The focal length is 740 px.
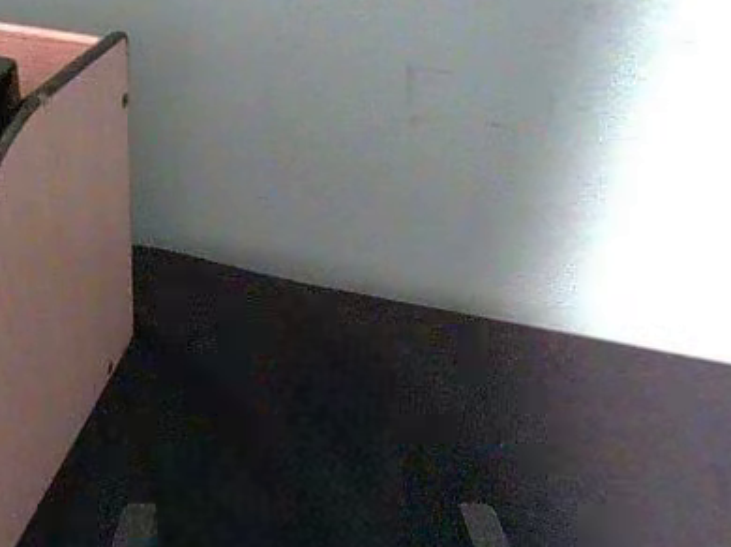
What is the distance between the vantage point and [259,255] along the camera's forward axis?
0.399m

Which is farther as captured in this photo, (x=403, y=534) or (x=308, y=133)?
(x=308, y=133)

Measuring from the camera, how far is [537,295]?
39.6 centimetres

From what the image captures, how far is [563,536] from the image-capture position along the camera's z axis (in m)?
0.279

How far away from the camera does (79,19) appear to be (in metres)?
0.336

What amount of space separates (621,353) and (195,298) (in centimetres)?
21.1

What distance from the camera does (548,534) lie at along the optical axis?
27.8 centimetres

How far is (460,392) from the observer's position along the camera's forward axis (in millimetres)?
332

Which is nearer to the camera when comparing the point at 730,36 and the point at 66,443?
the point at 66,443

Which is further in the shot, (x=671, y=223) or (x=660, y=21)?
(x=671, y=223)

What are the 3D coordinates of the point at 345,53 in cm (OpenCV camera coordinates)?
(-1.0, -9.9, 33.5)

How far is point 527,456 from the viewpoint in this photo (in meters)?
0.309

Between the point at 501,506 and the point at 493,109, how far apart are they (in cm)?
17.3

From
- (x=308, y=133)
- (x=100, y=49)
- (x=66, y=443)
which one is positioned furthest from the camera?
(x=308, y=133)

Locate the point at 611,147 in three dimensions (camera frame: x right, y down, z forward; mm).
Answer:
(110, -57, 349)

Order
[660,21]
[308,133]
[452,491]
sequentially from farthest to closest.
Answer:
[308,133]
[660,21]
[452,491]

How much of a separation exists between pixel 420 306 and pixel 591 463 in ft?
0.371

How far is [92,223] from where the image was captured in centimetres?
25.4

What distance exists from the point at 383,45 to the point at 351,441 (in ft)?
0.566

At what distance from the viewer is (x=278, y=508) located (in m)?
0.263

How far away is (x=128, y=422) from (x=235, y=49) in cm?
17.5

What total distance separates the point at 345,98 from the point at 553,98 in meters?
0.092

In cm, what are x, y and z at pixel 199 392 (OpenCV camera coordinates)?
(-7.0, 5.0, 30.3)
